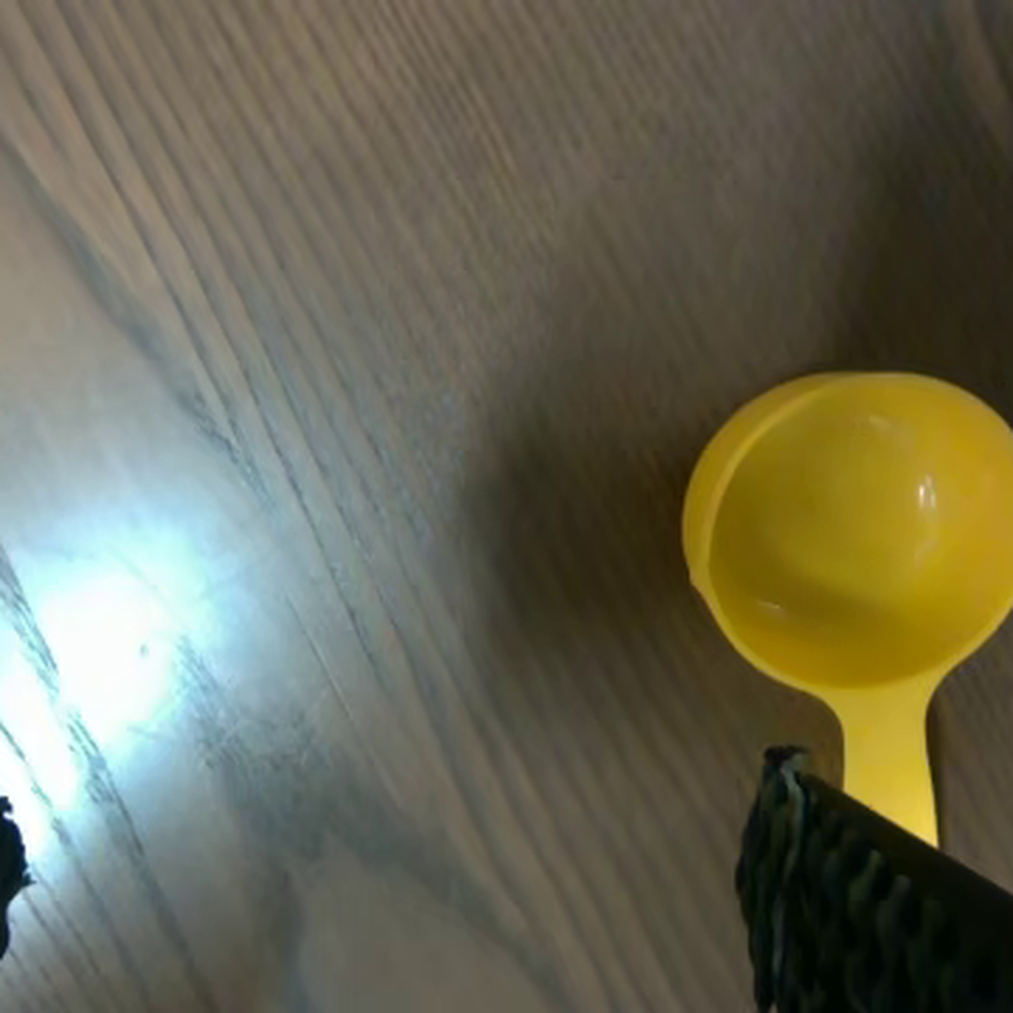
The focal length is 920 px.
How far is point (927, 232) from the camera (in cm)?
20.1
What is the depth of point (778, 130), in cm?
20.2
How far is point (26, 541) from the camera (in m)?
0.22
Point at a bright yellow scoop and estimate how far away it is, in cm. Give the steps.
Position in the image: (865, 516)
Endpoints: (684, 525), (990, 631)
Apparent size = sqrt((990 - 684)**2 + (631 - 525)**2) = 324 px
True size ~ 6.4 cm
Distance from the camera = focal length * true size / apparent size = 920 * 6.4 / 324 = 18.2 cm
